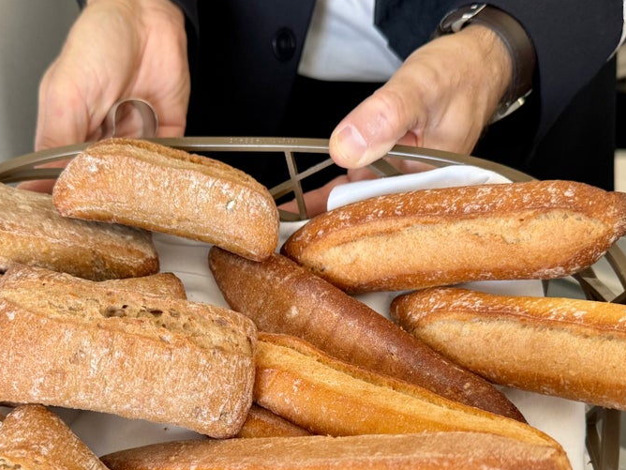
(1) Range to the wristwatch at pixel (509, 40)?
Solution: 0.625 m from the camera.
